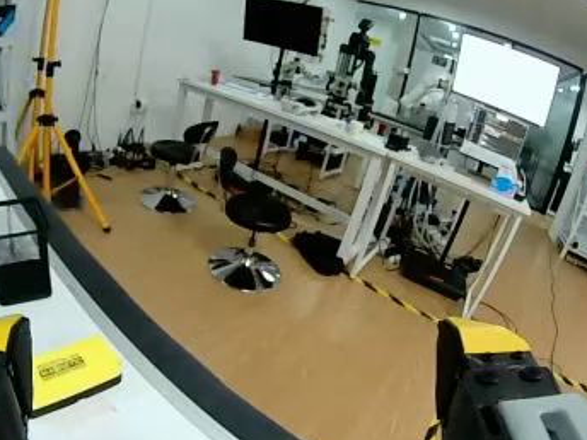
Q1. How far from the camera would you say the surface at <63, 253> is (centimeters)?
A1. Roughly 42.7 centimeters.

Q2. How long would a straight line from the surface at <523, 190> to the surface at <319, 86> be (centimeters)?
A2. Roughly 228.2 centimeters.

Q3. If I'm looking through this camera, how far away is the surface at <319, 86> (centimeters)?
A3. Roughly 337.8 centimeters.

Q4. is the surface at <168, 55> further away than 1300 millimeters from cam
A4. Yes.

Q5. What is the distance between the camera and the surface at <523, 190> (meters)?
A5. Roughly 1.713 meters.

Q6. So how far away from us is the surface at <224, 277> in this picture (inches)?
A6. Roughly 67.5 inches.

